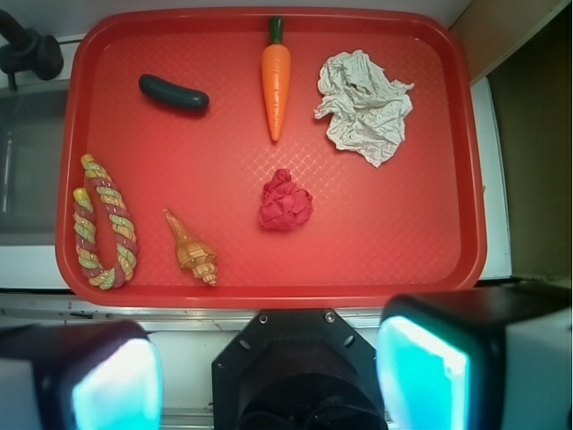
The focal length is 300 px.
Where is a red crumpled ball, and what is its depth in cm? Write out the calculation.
Location: (286, 201)
Opposite edges: (261, 200), (312, 200)
Span in the image = 312 - 261 = 51 px
Real span ≈ 4.2 cm
Depth = focal length · real span / span in the image = 300 · 4.2 / 51 = 24.7 cm
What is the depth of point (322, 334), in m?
0.25
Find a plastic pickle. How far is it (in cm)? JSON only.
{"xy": [174, 93], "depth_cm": 26.7}
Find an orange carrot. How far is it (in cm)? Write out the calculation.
Location: (275, 81)
Opposite edges: (261, 79), (289, 79)
Span in the image = 289 - 261 = 28 px
Real span ≈ 2.6 cm
Depth = focal length · real span / span in the image = 300 · 2.6 / 28 = 27.9 cm
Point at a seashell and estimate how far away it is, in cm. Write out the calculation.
Location: (192, 248)
Opposite edges: (178, 261), (197, 239)
Span in the image = √((197 - 178)² + (261 - 239)²) = 29 px
Real span ≈ 2.4 cm
Depth = focal length · real span / span in the image = 300 · 2.4 / 29 = 24.8 cm
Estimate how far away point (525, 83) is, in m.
0.25
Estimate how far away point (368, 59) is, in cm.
28.1
